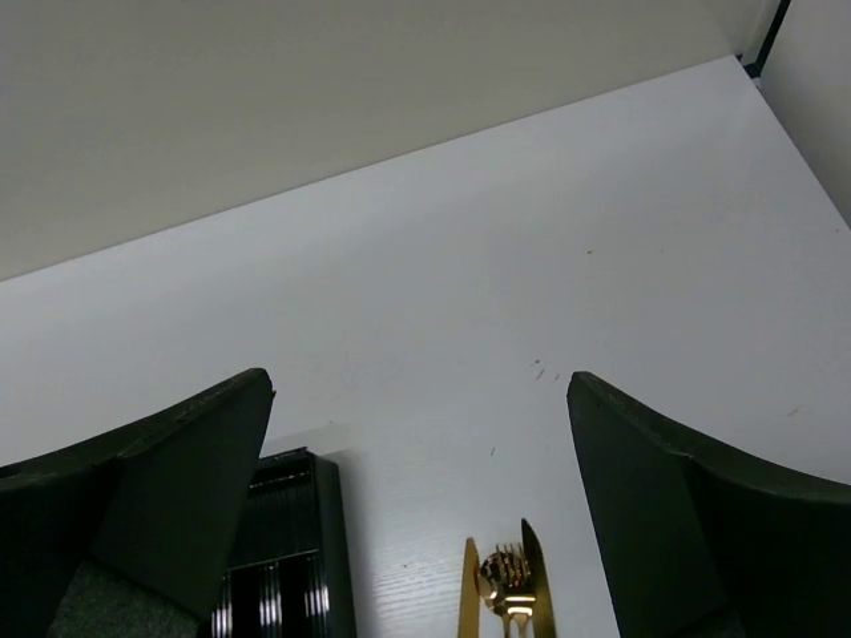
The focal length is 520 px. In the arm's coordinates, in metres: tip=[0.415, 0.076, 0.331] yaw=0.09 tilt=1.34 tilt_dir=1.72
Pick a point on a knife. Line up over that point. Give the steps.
Knife: at (541, 618)
Spot straight below the gripper: (530, 504)
Offset right in the picture ≈ 0.003 m
Offset up in the picture ≈ -0.082 m
Picture right, in the arm's axes = (cos(yaw), sin(yaw)) = (cos(0.09), sin(0.09)) = (0.996, 0.090)
Picture up, in the arm's axes = (-sin(yaw), cos(yaw)) = (-0.090, 0.996)
Move = offset right * picture right + offset up * picture up = 0.003 * (0.996, 0.090) + (-0.082) * (-0.090, 0.996) = (0.010, -0.081) m
Target = tip + move = (0.415, 0.076) + (0.010, -0.081) = (0.425, -0.005) m
Length of the move = sqrt(0.010^2 + (-0.081)^2) = 0.082 m
Lined up before the move (within 0.02 m)? 0.082 >= 0.02, so no
